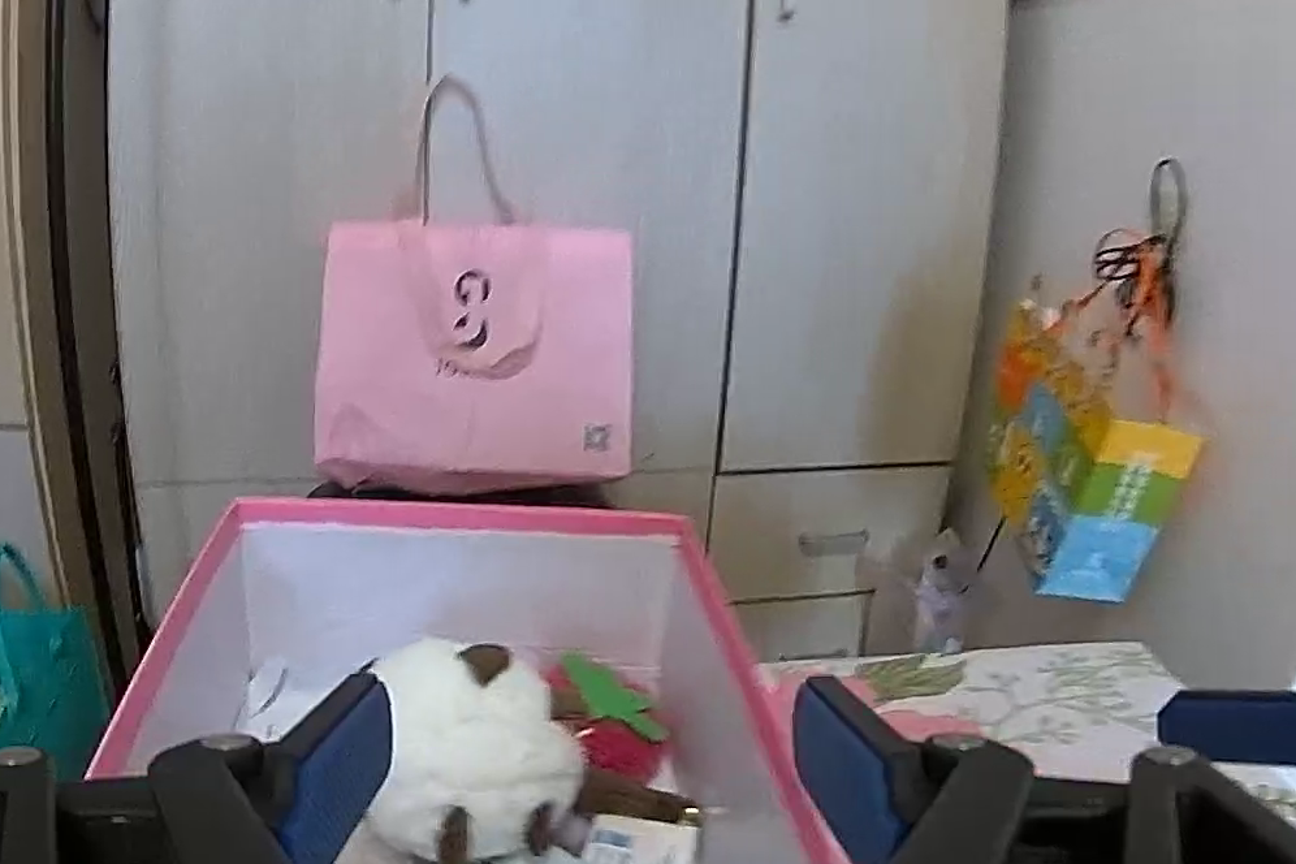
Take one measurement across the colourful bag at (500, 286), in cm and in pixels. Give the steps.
Physical size ≈ 30.9 cm
Endpoints: (324, 284), (631, 288)
Apparent size = √((631 - 324)² + (288 - 284)²) = 307 px
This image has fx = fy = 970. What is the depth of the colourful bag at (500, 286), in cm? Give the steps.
Distance from the camera = focal length × physical size / apparent size = 970 × 30.9 / 307 = 97.6 cm
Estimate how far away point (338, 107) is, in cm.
94.6
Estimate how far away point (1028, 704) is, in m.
0.485
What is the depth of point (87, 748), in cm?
101.0
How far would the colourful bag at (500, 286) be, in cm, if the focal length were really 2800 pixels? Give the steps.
Distance from the camera = focal length × physical size / apparent size = 2800 × 30.9 / 307 = 281.8 cm
